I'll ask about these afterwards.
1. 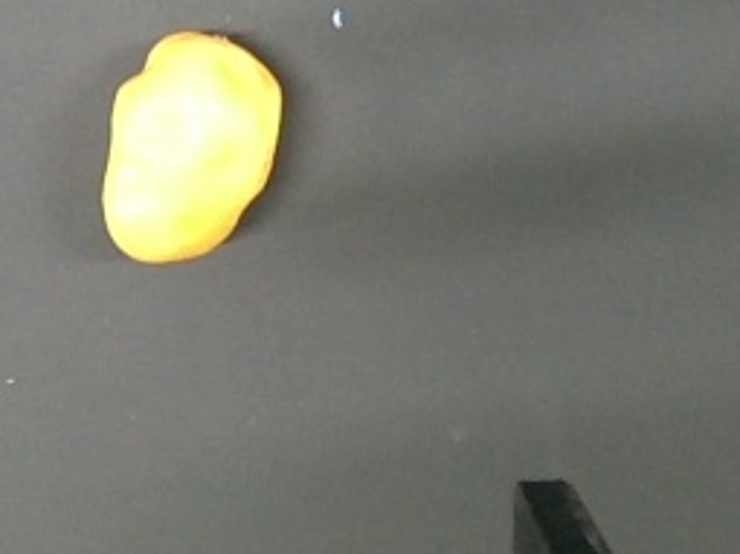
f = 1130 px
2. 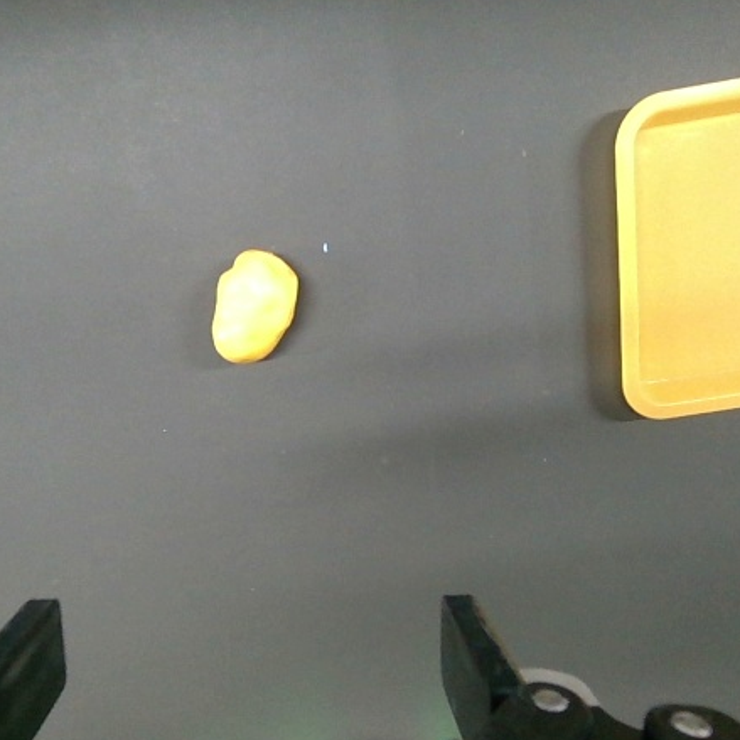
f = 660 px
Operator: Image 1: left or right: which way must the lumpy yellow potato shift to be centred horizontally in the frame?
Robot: right
